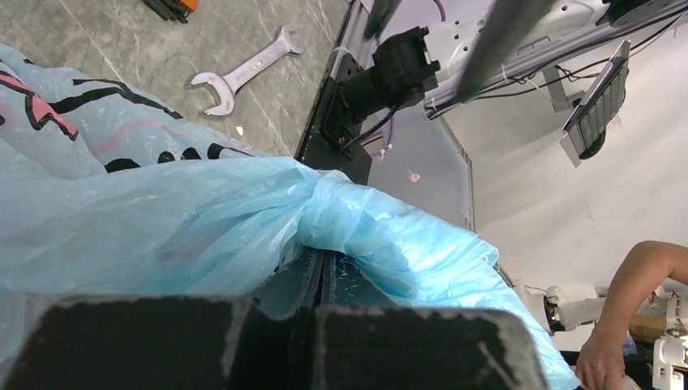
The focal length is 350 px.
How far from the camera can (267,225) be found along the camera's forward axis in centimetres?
10.0

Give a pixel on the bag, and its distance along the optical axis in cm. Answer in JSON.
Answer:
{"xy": [381, 220], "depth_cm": 10.1}

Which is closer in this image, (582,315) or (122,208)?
(122,208)

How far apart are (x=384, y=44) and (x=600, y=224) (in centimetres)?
144.5

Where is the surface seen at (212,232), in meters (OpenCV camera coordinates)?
(-0.038, 0.010, 0.102)

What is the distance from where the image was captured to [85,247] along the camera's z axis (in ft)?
0.352

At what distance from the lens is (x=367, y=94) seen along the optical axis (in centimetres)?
49.6

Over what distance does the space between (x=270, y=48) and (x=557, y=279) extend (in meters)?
1.905

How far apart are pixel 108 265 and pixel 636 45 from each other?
34.57 inches

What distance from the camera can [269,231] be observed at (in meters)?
0.098

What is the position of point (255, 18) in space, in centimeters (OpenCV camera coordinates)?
(-10.9, -22.4, 43.7)

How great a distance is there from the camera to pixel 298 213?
0.101 m

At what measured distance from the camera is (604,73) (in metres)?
0.610

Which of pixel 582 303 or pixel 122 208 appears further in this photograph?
pixel 582 303

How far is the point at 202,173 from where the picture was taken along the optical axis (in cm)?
10.6

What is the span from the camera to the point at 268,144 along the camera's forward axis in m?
0.394

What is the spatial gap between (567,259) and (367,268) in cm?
189.9

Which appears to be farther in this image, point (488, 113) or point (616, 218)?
point (616, 218)
